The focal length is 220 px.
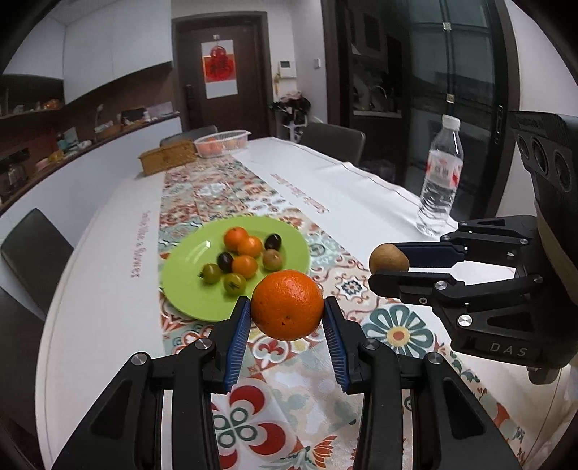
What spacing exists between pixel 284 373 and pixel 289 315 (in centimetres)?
13.2

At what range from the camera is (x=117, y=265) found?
1.132ft

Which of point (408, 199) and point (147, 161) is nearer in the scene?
point (408, 199)

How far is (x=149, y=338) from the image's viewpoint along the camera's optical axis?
22.7 centimetres

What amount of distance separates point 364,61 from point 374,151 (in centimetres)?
127.7

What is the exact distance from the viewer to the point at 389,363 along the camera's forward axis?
0.064 m

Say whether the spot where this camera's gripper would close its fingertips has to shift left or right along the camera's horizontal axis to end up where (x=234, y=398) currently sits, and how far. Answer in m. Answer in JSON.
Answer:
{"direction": "left", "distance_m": 0.050}

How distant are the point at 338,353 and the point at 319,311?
3.2 cm

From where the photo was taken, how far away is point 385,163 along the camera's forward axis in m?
2.224

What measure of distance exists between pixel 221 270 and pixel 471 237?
11.55 inches

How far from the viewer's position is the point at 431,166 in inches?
11.79

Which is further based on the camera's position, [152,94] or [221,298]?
[152,94]

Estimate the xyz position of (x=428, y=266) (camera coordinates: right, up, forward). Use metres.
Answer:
(0.101, -0.015, 0.134)

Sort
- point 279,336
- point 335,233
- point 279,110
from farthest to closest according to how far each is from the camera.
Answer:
point 279,110, point 335,233, point 279,336

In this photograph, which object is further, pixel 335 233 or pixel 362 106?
pixel 362 106

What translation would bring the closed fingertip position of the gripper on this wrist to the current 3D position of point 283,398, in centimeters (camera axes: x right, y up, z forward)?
(-0.3, -11.1, 4.5)

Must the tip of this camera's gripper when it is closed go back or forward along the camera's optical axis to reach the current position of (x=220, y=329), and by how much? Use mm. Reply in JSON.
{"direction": "back", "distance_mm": 41}

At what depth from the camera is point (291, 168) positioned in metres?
0.675

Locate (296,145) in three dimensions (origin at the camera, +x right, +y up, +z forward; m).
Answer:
(0.043, 0.444, 0.920)

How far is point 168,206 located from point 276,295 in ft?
1.737

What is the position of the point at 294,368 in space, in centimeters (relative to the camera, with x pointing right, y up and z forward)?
(0.8, -12.5, 20.0)

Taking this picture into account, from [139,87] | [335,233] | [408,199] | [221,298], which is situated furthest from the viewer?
[139,87]

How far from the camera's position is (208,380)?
6.2cm

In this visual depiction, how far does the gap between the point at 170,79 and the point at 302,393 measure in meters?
2.323

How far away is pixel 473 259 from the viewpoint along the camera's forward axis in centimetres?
11.6

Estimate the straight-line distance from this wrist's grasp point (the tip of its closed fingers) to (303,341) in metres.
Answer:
0.120

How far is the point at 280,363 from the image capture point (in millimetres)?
207
